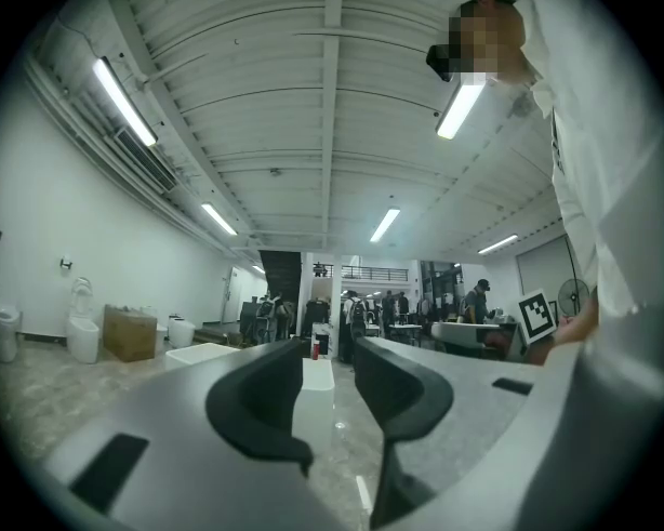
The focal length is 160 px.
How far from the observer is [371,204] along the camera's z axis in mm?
2723

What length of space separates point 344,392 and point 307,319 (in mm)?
2282

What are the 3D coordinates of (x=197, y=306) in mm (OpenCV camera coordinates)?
(-3629, 1141, 3626)

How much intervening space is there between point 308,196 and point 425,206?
206.7 centimetres

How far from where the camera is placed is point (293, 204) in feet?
9.286

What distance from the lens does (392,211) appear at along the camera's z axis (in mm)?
2323

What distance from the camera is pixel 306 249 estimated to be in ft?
14.466

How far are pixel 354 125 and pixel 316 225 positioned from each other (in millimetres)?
2305

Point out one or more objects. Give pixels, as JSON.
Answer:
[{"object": "bathtub", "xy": [306, 373]}]

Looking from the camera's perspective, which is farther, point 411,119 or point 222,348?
point 222,348

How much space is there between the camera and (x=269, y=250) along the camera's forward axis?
461.7 cm

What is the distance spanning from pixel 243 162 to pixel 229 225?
4.775ft

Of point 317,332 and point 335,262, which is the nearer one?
point 317,332

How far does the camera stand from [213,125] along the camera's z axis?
4.085 feet

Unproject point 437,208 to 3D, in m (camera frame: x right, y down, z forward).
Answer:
(1.932, -1.038, 2.597)

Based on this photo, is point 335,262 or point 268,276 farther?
point 268,276

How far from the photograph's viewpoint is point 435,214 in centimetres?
279.0

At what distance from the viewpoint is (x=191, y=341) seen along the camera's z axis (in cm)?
282.7
